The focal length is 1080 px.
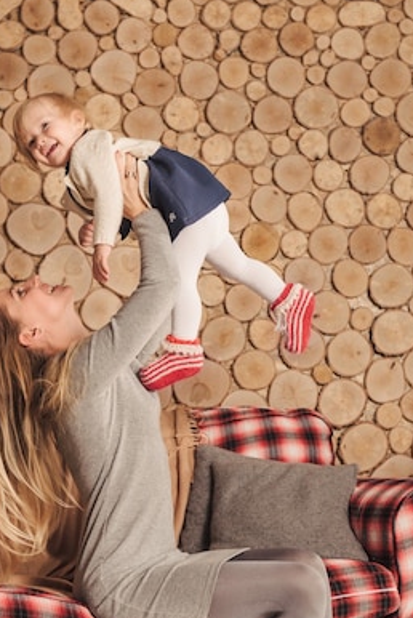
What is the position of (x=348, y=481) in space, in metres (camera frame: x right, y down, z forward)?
(0.37, 0.45, 2.81)

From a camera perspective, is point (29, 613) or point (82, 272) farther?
point (82, 272)

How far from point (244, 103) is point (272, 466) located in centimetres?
124

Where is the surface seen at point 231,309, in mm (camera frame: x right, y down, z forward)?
(78, 3, 3386)

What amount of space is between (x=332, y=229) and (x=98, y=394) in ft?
4.74

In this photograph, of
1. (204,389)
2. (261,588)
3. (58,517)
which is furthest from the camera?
(204,389)

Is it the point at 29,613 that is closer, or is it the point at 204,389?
the point at 29,613

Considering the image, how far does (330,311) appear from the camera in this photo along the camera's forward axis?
3.44m

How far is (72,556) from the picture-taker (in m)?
2.71

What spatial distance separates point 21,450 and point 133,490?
0.92 ft

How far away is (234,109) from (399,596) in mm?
1677

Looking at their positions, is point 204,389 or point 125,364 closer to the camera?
point 125,364

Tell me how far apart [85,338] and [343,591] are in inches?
32.1

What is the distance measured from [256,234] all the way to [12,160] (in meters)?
0.80

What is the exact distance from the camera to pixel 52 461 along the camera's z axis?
237cm

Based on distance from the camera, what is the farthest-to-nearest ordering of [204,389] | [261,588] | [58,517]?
1. [204,389]
2. [58,517]
3. [261,588]

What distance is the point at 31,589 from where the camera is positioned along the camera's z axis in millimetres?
2258

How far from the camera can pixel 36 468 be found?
2.35 meters

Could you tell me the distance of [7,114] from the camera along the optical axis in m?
3.40

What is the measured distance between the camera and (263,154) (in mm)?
3466

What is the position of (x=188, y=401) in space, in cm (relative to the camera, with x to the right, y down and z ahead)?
(-6, 29, 336)

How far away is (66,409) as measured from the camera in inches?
87.9

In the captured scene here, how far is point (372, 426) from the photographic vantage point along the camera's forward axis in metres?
3.40
